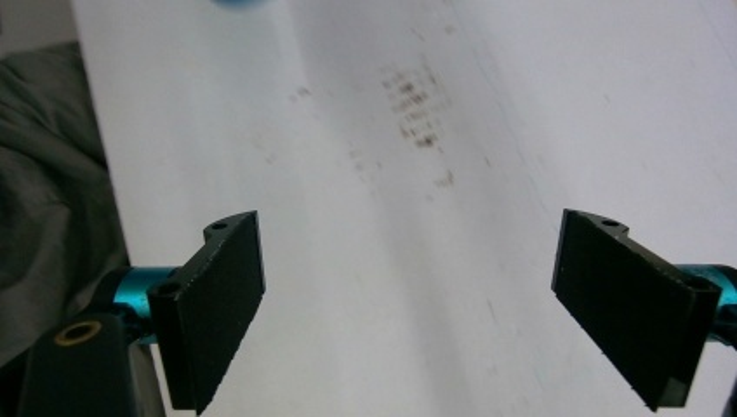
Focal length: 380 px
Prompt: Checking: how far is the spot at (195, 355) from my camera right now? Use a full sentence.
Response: From the lens, the spot at (195, 355) is about 67 millimetres away.

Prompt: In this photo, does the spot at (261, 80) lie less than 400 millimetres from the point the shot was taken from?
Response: Yes.

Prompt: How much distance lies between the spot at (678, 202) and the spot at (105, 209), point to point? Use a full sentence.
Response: Going straight from the spot at (678, 202) to the spot at (105, 209) covers 466 millimetres.

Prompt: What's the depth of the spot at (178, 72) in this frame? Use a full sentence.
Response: From the viewpoint of this photo, the spot at (178, 72) is 305 millimetres away.

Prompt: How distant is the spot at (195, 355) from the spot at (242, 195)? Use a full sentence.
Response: The 3D distance between the spot at (242, 195) and the spot at (195, 355) comes to 230 millimetres.

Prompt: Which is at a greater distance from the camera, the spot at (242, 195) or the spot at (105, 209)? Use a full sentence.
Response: Between the spot at (242, 195) and the spot at (105, 209), the one lying at greater depth is the spot at (105, 209).

